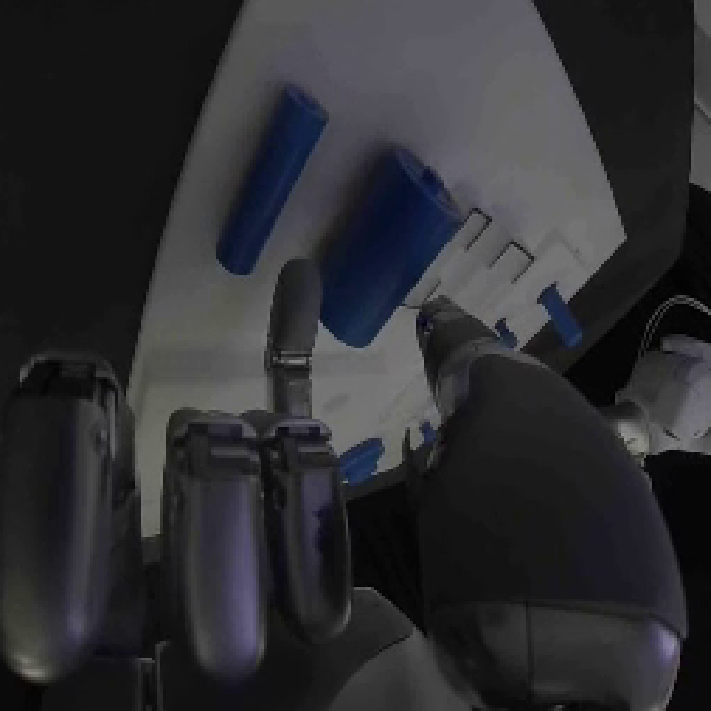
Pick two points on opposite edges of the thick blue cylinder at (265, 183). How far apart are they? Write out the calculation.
True size ≈ 4.8 cm
Endpoints: (225, 265), (308, 99)
Size in the image = sqrt((308 - 225)^2 + (265 - 99)^2) = 186 px
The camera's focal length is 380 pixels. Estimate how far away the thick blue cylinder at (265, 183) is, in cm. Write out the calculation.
Depth = focal length * true size / size in the image = 380 * 4.8 / 186 = 9.8 cm
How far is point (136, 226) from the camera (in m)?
0.10
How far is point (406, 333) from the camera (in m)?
0.24
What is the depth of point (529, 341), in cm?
39.4
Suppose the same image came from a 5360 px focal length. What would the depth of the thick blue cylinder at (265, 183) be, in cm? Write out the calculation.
Depth = focal length * true size / size in the image = 5360 * 4.8 / 186 = 138.3 cm
